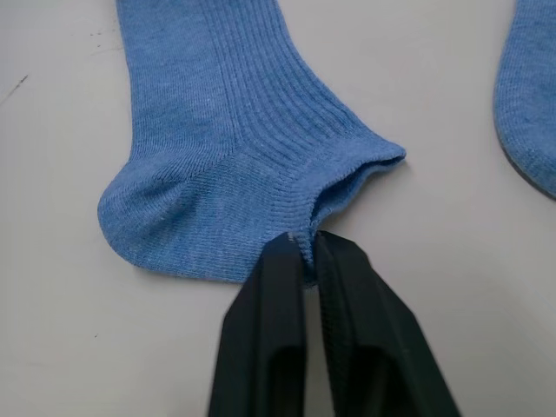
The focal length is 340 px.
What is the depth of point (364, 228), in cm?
10.6
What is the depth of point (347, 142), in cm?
11.4
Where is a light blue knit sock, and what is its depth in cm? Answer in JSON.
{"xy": [248, 152], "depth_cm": 11.8}
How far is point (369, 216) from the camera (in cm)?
10.7
